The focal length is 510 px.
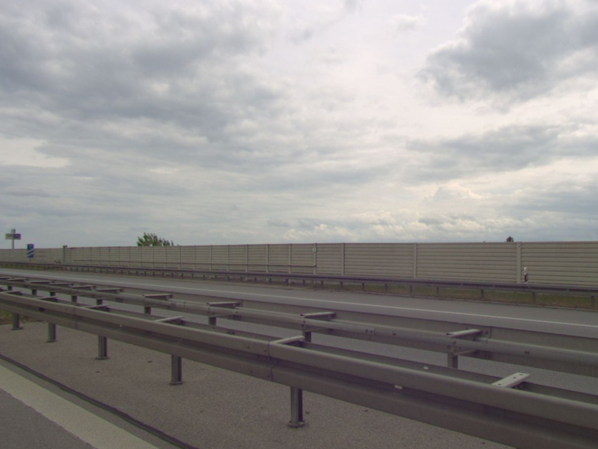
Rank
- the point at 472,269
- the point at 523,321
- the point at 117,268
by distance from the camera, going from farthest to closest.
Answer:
the point at 117,268 > the point at 472,269 > the point at 523,321

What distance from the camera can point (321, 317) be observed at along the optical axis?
41.1 ft

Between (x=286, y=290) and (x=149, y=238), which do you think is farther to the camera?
(x=149, y=238)

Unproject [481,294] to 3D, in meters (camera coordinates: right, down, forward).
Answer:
(7.21, 2.68, 19.47)

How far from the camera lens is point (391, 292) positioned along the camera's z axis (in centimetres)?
2215

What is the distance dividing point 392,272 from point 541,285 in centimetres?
697

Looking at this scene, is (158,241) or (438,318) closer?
(438,318)

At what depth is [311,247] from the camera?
27.1 meters

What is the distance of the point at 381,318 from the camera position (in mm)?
12291

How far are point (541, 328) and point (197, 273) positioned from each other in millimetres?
24973

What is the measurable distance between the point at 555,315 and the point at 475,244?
266 inches

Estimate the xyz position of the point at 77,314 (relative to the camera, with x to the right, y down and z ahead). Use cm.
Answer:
(-504, 202, 1245)

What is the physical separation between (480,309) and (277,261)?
15.1 metres

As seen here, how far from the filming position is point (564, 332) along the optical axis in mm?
10147

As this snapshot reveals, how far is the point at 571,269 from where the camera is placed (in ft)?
57.5

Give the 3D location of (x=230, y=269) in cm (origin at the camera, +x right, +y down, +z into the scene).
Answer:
(-414, 277, 3256)

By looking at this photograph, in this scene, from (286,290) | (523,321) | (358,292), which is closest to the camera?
(523,321)

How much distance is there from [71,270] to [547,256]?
4276cm

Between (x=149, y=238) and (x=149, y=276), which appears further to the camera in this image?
(x=149, y=238)

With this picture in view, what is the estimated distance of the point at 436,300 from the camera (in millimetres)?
19771

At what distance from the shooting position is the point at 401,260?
23216 mm

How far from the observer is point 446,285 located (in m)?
19.4

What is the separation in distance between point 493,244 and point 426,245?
3.25m
